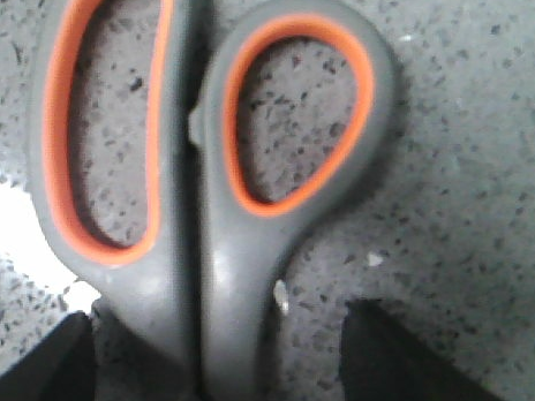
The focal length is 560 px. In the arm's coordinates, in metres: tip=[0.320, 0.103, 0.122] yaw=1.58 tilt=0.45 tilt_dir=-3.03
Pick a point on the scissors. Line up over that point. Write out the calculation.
Scissors: pixel (193, 307)
Spot straight below the gripper: (228, 348)
Offset right in the picture ≈ -0.007 m
Offset up in the picture ≈ 0.009 m
Picture right, in the arm's axes = (cos(yaw), sin(yaw)) = (cos(1.58), sin(1.58)) = (-0.009, 1.000)
Picture up, in the arm's axes = (-sin(yaw), cos(yaw)) = (-1.000, -0.009)
Move = offset right · picture right + offset up · picture up = -0.007 · (-0.009, 1.000) + 0.009 · (-1.000, -0.009) = (-0.009, -0.007) m
New position = tip + move = (0.320, 0.103) + (-0.009, -0.007) = (0.311, 0.096) m
Distance to move = √((-0.009)² + (-0.007)²) = 0.011 m
Lined up before the move (within 0.02 m)? 0.011 < 0.02, so yes
